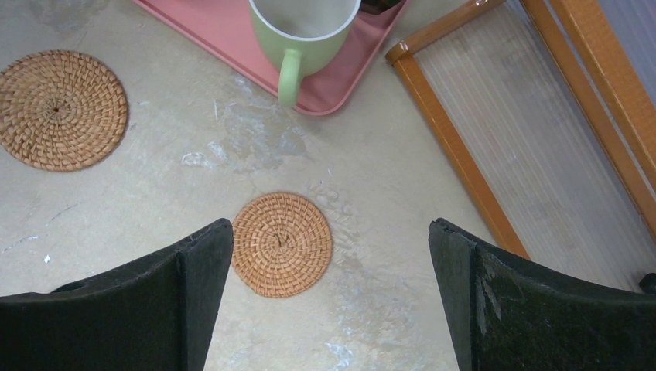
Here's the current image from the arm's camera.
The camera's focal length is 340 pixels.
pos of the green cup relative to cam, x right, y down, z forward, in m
(-0.032, -0.162, 0.330)
